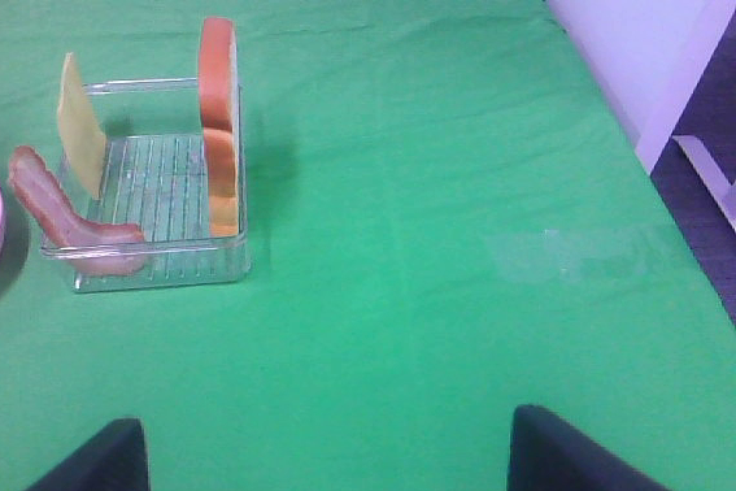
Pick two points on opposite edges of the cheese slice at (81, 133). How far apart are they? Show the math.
True span ≈ 9.5 cm
Endpoints: (62, 67), (99, 191)
Apparent span = √((99 − 62)² + (191 − 67)²) = 129 px
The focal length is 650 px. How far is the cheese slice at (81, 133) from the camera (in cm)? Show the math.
Depth = focal length × true span / apparent span = 650 × 9.5 / 129 = 47.9 cm
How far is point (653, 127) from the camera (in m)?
0.67
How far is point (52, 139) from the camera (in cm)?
56.3
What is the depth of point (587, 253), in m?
0.48
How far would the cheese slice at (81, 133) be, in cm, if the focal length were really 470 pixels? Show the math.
Depth = focal length × true span / apparent span = 470 × 9.5 / 129 = 34.6 cm
